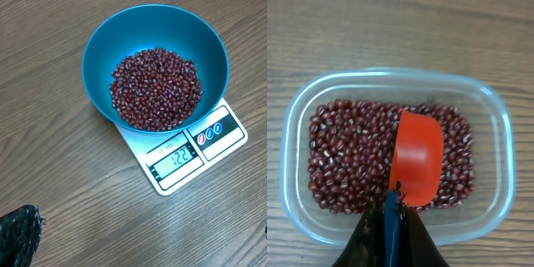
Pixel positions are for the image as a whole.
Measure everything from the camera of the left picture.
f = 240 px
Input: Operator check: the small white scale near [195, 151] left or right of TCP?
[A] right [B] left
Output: [A] right
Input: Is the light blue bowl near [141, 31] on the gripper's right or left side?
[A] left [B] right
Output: [A] left
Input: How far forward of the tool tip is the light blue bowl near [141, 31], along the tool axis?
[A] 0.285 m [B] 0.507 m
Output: [A] 0.285 m
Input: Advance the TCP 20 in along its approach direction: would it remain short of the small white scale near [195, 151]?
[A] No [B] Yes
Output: [A] No
